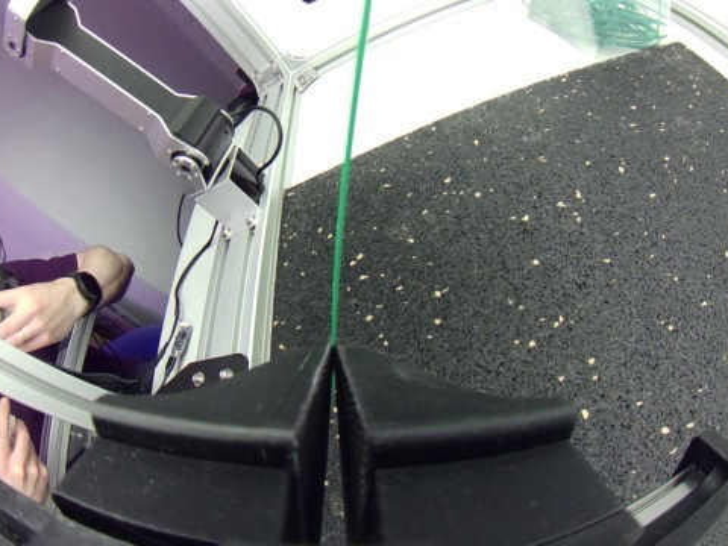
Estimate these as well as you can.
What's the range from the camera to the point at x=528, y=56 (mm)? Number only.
352
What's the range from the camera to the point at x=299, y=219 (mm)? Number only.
378
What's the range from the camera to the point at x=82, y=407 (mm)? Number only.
146
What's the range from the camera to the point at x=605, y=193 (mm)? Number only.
217
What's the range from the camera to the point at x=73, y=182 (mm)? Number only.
962
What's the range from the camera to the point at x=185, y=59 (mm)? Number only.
1620
